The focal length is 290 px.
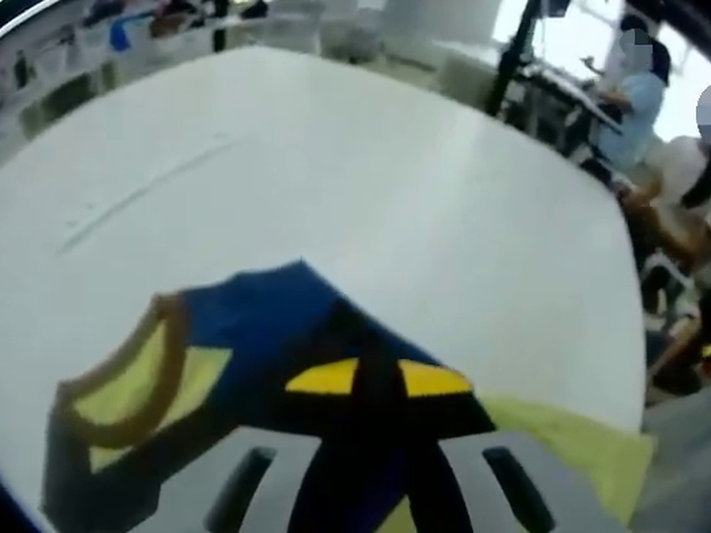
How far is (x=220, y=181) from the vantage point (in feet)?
0.896

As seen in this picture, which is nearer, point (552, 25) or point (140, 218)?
point (140, 218)

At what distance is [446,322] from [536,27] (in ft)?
2.627

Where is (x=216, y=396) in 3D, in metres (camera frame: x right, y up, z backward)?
(-0.084, -0.079, -0.148)

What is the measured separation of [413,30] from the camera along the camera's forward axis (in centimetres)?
325.1

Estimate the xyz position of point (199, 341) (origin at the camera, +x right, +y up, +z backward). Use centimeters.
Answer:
(-10.3, -5.1, -16.7)

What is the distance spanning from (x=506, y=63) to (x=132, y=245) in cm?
86.4

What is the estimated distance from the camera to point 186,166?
0.929ft

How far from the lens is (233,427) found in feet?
0.450

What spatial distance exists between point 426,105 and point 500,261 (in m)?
0.397

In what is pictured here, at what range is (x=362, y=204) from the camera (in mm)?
275

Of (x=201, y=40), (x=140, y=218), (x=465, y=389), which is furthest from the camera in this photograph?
(x=201, y=40)

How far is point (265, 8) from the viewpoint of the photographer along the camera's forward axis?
1682mm

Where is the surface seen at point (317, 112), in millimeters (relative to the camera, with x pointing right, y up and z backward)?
(-63, 238, -403)

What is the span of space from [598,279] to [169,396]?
1.395 feet

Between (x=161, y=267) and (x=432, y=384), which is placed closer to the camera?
(x=432, y=384)

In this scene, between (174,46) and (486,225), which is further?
(174,46)

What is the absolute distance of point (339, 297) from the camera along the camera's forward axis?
0.664 feet

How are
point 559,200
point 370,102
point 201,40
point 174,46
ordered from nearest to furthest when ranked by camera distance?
1. point 559,200
2. point 370,102
3. point 174,46
4. point 201,40

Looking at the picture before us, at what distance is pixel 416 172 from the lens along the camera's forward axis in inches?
12.85

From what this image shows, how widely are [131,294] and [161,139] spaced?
0.863ft

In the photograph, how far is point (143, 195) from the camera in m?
0.246

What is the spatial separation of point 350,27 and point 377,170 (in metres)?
3.334
